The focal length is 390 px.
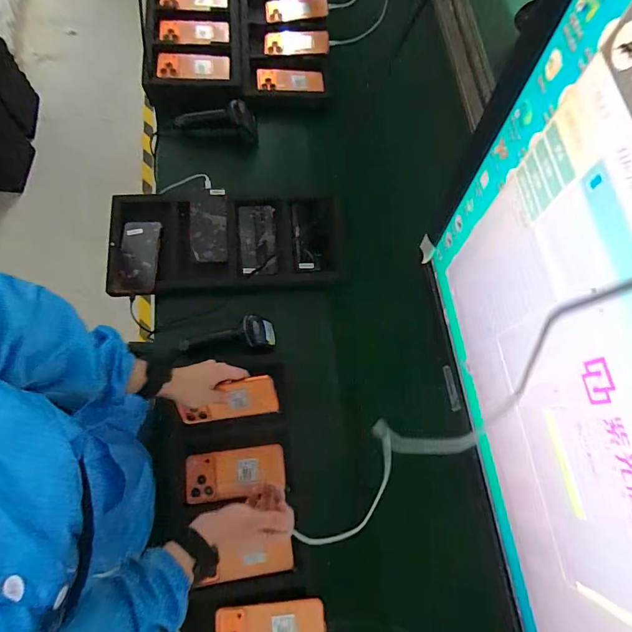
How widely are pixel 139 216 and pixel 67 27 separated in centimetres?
170.6

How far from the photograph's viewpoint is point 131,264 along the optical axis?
31.04 inches

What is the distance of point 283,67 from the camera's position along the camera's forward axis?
1.063 m

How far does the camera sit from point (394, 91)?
3.461 feet

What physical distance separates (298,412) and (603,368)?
59.2 centimetres

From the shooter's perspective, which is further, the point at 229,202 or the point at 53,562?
the point at 229,202

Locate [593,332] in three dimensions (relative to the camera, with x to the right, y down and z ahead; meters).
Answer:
(0.118, 0.007, 0.166)

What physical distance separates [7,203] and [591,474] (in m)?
2.119

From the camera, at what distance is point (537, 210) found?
0.633 ft

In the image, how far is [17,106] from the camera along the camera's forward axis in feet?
5.195

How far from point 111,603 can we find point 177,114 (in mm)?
939

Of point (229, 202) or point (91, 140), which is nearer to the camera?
point (229, 202)

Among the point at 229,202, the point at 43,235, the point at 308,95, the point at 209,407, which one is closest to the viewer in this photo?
the point at 209,407

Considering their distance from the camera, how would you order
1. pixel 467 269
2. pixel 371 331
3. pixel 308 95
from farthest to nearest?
pixel 308 95
pixel 371 331
pixel 467 269

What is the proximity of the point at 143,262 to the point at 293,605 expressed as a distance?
66.6 cm

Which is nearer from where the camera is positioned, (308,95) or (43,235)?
(308,95)

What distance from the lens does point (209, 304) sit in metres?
0.799

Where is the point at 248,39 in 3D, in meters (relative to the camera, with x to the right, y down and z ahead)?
(-0.173, -0.714, 1.010)

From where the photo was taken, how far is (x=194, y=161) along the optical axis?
3.397 feet

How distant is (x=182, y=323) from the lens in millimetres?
764

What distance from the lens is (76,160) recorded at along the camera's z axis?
1783 mm

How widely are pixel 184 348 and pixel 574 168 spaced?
66.5cm

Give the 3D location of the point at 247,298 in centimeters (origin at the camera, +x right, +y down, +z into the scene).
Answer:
(-14.2, -3.7, 81.3)
